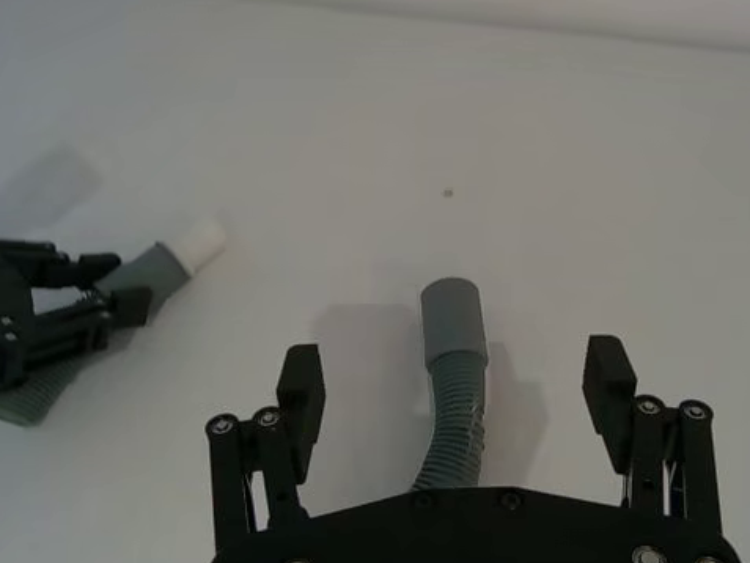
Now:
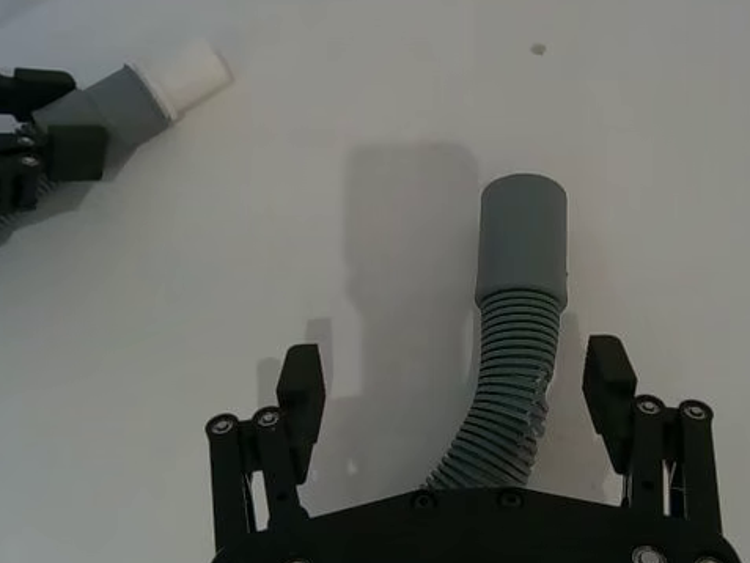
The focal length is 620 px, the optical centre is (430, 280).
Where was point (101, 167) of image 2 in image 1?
[145, 315]
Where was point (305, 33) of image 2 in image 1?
[281, 203]
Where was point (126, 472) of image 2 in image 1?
[194, 533]
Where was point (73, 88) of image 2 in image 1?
[119, 264]
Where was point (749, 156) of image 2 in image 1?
[597, 245]
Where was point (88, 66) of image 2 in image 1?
[119, 246]
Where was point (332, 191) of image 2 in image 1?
[317, 309]
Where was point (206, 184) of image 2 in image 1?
[224, 318]
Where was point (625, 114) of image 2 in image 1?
[511, 229]
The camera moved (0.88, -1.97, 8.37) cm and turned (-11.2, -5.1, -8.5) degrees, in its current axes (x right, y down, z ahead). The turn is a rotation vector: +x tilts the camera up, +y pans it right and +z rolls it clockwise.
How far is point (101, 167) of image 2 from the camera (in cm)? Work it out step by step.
Same point in image 1: (145, 315)
Lens distortion: small
Without the rotation = (145, 315) rotated by (11.2, 5.1, 8.5) degrees = (213, 157)
Parallax in x = 213 - 101 = 112 px
Pixels from centre = 213 - 430 = -217 px
Depth = (focal length * move right - pixels from centre * move ahead) / parallax = (620 * 0.88 - (-217) * 8.37) / 112 = (545.6 - (-1816.29)) / 112 = 2361.89 / 112 = 21.1 cm
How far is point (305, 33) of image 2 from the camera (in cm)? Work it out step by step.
Same point in image 1: (281, 203)
Lens distortion: small
Without the rotation = (281, 203) rotated by (11.2, 5.1, 8.5) degrees = (355, 60)
Parallax in x = 355 - 305 = 50 px
Pixels from centre = 355 - 430 = -75 px
Depth = (focal length * move right - pixels from centre * move ahead) / parallax = (620 * 0.88 - (-75) * 8.37) / 50 = (545.6 - (-627.75)) / 50 = 1173.35 / 50 = 23.5 cm
